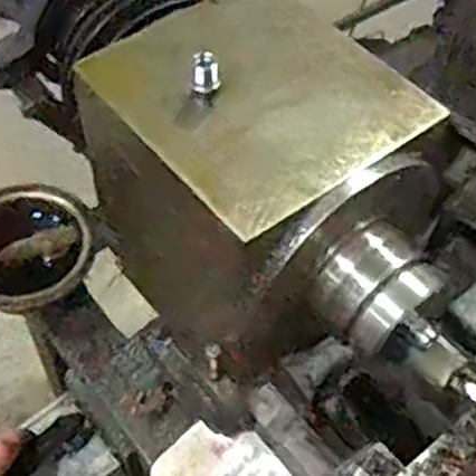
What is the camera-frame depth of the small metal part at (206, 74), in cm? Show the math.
Opposite edges: (208, 50), (204, 97)
Actual size across the view ≈ 2.7 cm
Apparent size = √((208 - 204)² + (97 - 50)²) = 47 px
Focal length ≈ 760 px
Distance = focal length · actual size / apparent size = 760 · 2.7 / 47 = 43.7 cm
